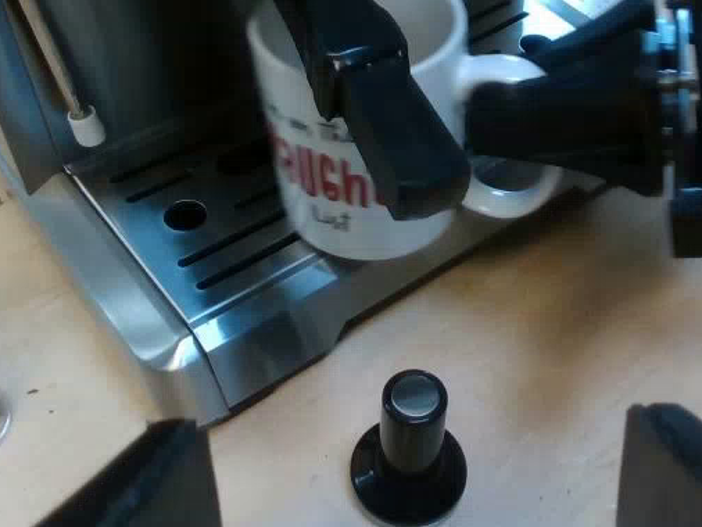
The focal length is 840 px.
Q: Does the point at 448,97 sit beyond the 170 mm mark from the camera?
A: Yes
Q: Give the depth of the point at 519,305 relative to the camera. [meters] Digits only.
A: 0.418
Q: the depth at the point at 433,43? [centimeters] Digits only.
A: 34.0
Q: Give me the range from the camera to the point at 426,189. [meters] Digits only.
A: 0.206
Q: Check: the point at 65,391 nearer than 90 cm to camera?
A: Yes
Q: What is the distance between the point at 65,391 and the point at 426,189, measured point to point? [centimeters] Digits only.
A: 24.6
